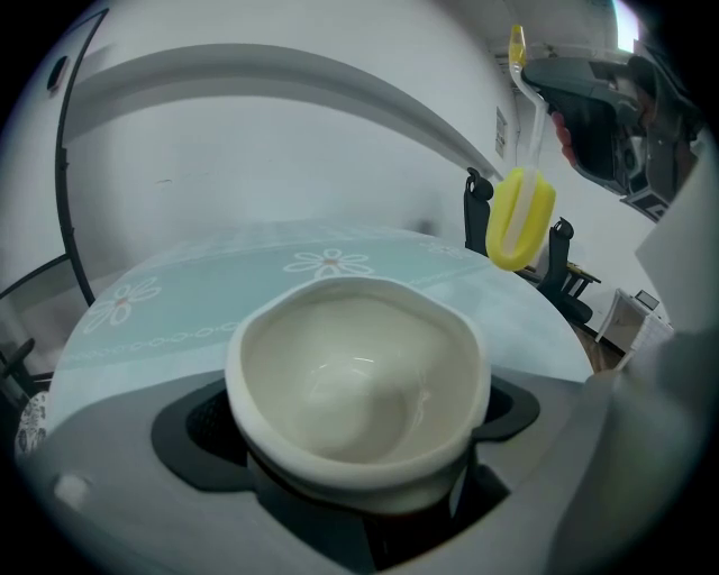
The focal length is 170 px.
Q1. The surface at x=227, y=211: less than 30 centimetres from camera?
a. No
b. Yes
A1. a

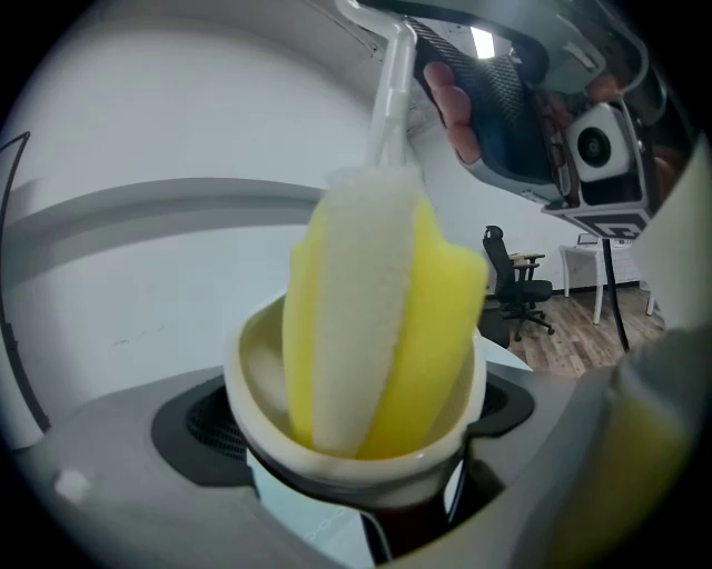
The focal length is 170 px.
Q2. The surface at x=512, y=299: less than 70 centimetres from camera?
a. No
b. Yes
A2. a

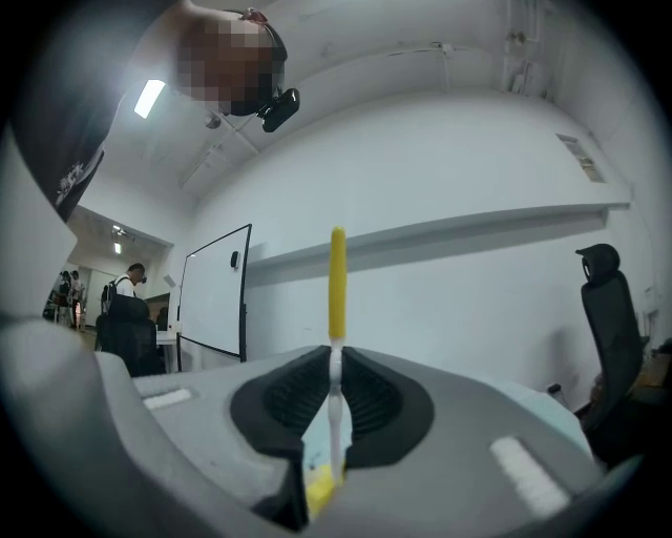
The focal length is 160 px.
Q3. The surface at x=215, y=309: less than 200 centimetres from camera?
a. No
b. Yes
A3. b

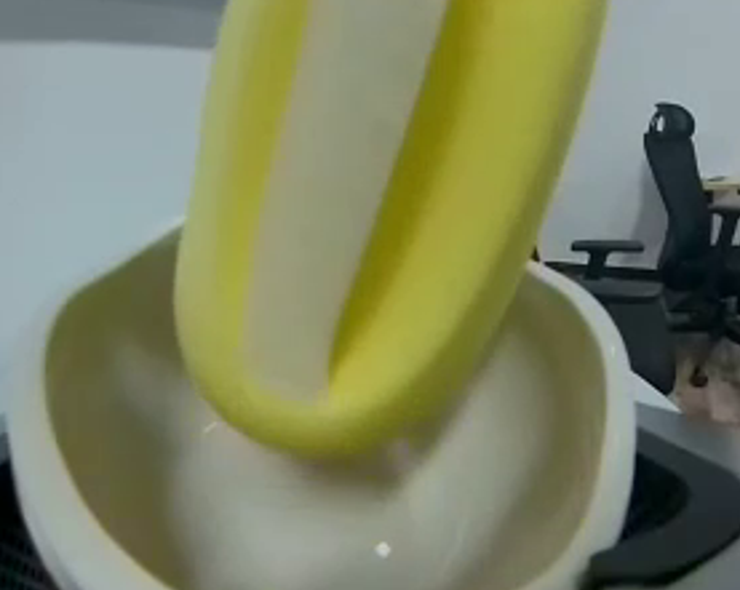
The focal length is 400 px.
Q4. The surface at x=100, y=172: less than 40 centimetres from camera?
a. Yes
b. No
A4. b

